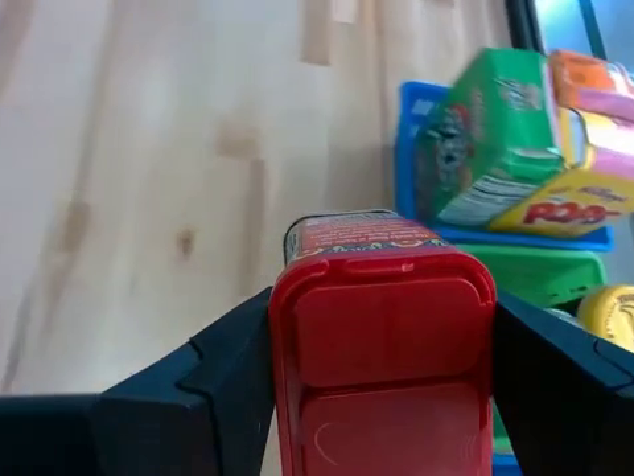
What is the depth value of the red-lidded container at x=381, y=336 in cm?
~8.3 cm.
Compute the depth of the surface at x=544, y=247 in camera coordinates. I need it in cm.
~27.1 cm.
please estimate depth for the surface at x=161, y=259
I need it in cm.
~28.2 cm.
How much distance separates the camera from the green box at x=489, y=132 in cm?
~21.8 cm.
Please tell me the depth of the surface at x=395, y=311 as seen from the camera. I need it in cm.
~8.2 cm.
